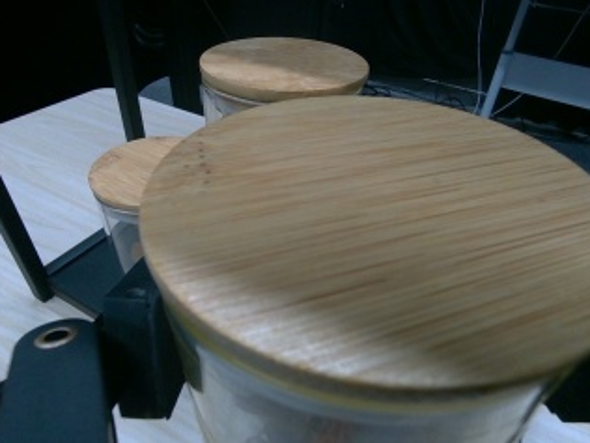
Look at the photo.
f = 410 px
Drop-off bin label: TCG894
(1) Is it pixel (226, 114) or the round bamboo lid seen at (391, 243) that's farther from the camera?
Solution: In terms of distance to the camera, between pixel (226, 114) and the round bamboo lid seen at (391, 243) the larger belongs to pixel (226, 114).
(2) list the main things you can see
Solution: Wood-lidded clear jars, pale table, black frame, dark gripper part, cables
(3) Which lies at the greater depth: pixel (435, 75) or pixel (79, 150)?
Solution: Of pixel (435, 75) and pixel (79, 150), the camera is farther from pixel (435, 75).
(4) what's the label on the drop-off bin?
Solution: The drop-off bin label is TCG894.
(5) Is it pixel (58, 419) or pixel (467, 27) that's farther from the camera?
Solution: Of pixel (58, 419) and pixel (467, 27), the one sitting further away is pixel (467, 27).
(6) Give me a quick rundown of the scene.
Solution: Clear containers with round wooden lids sit at a pale wood-look table, with one very close to the camera. A black frame stands on the left, and part of a dark gripper shows at the lower left. The background is dark, with some loose cables and a grey metal structure at the upper right.
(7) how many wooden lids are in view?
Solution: Three
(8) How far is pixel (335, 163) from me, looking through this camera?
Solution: From the viewpoint of this photo, pixel (335, 163) is 79 mm away.
